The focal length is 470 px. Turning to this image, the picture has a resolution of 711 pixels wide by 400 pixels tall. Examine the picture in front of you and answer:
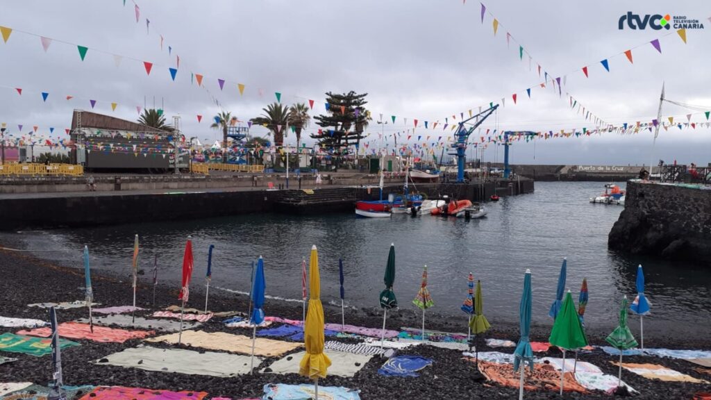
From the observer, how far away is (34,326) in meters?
11.5

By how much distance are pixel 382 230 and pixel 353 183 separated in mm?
24142

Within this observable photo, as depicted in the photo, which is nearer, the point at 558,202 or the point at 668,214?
the point at 668,214

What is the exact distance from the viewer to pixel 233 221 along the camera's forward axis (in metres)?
44.1

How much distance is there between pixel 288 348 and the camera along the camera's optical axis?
11125 millimetres

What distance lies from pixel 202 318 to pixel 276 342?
396 cm

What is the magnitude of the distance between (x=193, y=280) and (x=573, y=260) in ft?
75.9

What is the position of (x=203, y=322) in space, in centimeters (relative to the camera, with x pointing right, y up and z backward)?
(-453, -366, -1389)

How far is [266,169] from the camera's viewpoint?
73.8m

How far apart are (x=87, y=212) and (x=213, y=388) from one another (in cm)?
3507

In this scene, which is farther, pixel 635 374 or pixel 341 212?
pixel 341 212

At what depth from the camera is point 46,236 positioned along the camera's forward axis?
32406 mm

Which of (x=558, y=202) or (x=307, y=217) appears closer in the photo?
(x=307, y=217)

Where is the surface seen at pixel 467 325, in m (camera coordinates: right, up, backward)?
(4.01, -4.48, -16.64)

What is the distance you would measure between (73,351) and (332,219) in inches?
1563

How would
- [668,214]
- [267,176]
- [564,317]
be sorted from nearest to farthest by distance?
[564,317], [668,214], [267,176]

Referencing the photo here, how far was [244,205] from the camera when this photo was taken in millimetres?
49125

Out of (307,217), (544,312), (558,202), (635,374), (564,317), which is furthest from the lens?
(558,202)

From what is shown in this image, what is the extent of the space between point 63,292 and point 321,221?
30706mm

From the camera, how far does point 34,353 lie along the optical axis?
941 centimetres

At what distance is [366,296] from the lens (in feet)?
68.2

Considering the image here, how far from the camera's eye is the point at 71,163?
181 ft

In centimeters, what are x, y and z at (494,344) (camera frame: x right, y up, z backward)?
(393, -409, -1313)
